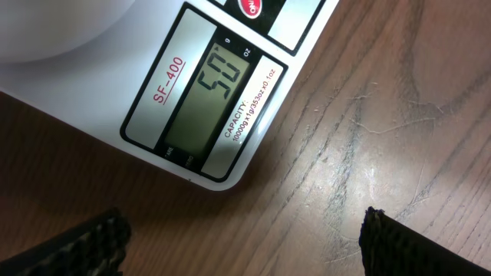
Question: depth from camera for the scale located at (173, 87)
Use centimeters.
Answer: The depth is 12 cm.

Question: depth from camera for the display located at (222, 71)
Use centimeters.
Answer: The depth is 12 cm.

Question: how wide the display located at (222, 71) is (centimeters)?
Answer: 2 cm or so.

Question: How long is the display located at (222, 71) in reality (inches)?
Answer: I make the display located at (222, 71) about 2 in.

